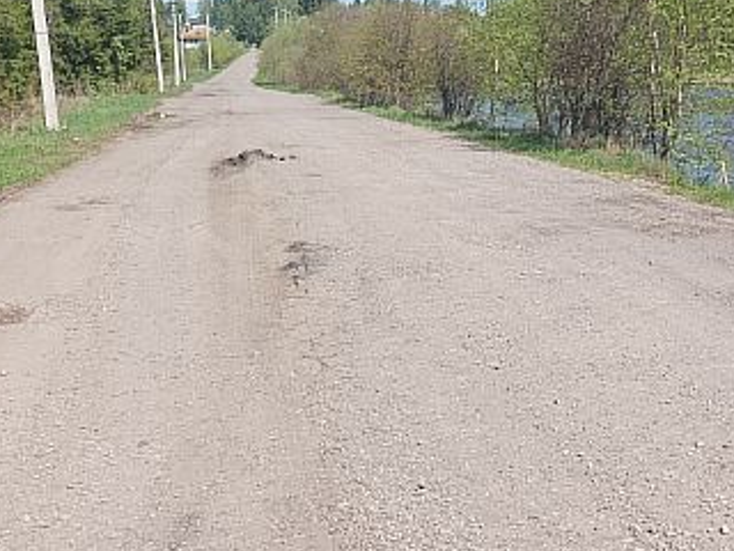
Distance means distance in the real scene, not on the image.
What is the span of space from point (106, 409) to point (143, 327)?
154cm

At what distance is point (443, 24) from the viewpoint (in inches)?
1295

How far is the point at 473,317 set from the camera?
649 centimetres

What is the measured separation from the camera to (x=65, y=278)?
26.2ft

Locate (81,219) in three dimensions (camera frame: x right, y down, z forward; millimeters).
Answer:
(-3547, -710, 11109)

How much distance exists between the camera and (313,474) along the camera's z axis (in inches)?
163

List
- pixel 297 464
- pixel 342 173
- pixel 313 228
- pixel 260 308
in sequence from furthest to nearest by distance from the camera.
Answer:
1. pixel 342 173
2. pixel 313 228
3. pixel 260 308
4. pixel 297 464

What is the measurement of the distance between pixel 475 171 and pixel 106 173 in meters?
6.62

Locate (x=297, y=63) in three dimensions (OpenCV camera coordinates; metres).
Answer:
(-5.44, -16.58, 68.74)

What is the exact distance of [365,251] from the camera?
8752mm

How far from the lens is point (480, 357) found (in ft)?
18.6

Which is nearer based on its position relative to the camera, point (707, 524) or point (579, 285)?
point (707, 524)

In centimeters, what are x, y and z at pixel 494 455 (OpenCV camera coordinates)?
(61, 85, 429)

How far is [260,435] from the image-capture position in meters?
4.58

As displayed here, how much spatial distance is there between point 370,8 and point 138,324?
37449 millimetres

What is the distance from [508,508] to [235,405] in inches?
69.8

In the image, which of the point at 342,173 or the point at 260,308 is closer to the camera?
the point at 260,308

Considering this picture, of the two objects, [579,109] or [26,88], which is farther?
[26,88]

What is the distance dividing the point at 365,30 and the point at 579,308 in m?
35.5

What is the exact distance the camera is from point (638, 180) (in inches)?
583

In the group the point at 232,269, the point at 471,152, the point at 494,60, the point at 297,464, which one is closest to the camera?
the point at 297,464

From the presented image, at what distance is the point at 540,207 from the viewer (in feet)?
38.0

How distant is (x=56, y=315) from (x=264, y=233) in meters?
3.37
